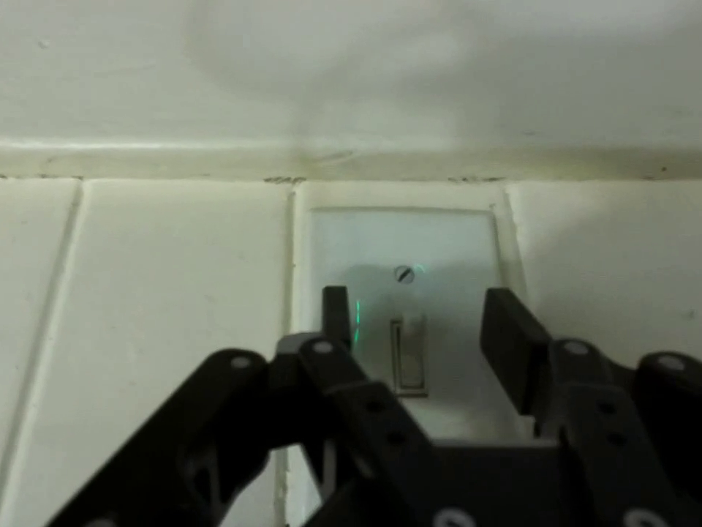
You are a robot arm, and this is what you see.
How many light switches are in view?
Just one.
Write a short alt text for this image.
A black robot gripper in front of a light switch on a cream wall.
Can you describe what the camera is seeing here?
A black two-fingered gripper reaches toward a light switch on a cream wall with vertical grooves. The switch has a pale cover plate with a screw above the toggle, and a ledge or trim runs across the wall above it. Soft shadows fall on the wall and the plate.
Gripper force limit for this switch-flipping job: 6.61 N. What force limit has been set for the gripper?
6.61 N
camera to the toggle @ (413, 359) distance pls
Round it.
0.18m
